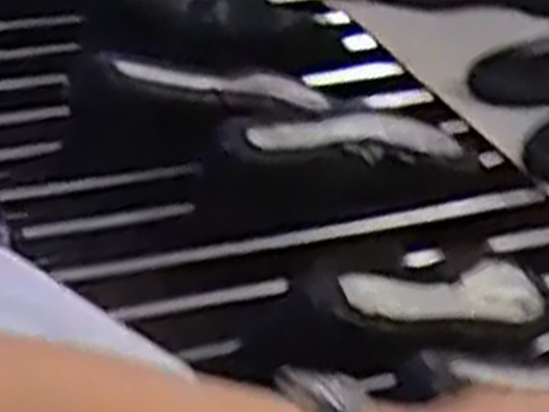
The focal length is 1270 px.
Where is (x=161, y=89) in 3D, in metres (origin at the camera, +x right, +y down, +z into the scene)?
(-0.091, -0.094, 1.050)

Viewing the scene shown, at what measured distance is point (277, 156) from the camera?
0.995m

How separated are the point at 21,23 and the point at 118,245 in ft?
1.143

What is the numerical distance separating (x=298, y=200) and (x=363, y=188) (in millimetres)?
52

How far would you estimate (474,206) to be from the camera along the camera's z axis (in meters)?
1.059

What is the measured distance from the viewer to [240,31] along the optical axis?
1.217m

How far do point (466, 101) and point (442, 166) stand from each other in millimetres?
148

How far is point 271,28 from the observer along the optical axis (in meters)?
1.204

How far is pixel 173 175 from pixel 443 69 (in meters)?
0.358

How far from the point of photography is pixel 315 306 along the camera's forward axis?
754mm

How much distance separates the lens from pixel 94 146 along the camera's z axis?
107.7 cm

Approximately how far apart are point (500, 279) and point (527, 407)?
1.379 ft

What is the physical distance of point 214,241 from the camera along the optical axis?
1.007 metres

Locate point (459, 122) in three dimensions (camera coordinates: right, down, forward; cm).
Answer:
(16.9, -7.7, 116.1)

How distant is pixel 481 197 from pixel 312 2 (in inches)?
16.01

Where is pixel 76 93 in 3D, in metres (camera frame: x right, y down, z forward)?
(-0.168, -0.095, 1.103)

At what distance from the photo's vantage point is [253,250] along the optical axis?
99.7 centimetres

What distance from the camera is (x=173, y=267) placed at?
0.974m
